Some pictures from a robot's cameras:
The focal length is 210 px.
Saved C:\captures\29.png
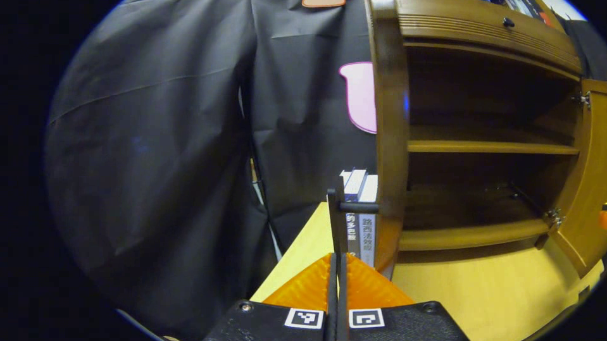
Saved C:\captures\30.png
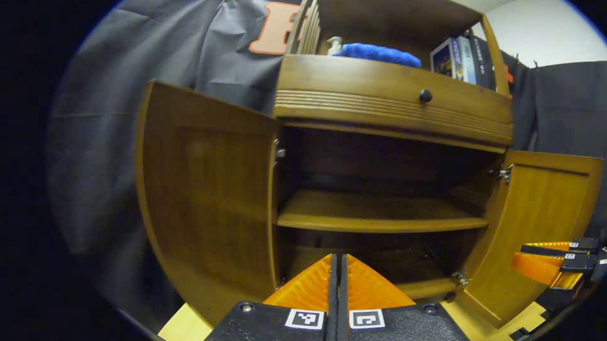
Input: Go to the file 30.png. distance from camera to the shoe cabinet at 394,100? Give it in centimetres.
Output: The distance from the camera to the shoe cabinet at 394,100 comes out to 31.1 centimeters.
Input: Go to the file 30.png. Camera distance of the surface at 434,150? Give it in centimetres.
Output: In camera coordinates, the surface at 434,150 has a depth of 58.9 centimeters.
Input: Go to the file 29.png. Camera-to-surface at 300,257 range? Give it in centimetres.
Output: The estimated depth of the surface at 300,257 from the camera is 55.8 centimeters.
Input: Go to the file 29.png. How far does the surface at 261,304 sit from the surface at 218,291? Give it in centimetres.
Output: The actual distance between the surface at 218,291 and the surface at 261,304 is close to 69.1 centimeters.
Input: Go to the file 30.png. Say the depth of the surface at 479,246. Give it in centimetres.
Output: Along the camera's viewing axis, the surface at 479,246 is 33.6 centimeters out.
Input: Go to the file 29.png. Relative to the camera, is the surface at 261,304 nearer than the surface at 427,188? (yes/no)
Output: yes
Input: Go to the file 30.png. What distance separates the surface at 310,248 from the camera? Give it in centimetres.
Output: The surface at 310,248 has a depth from the camera of 71.4 centimeters.
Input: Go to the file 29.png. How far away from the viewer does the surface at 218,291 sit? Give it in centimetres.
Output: The depth of the surface at 218,291 is 54.0 centimeters.
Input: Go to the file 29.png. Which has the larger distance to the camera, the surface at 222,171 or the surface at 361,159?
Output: Ranking the surface at 222,171 and the surface at 361,159 by depth, the farther comes out as the surface at 361,159.
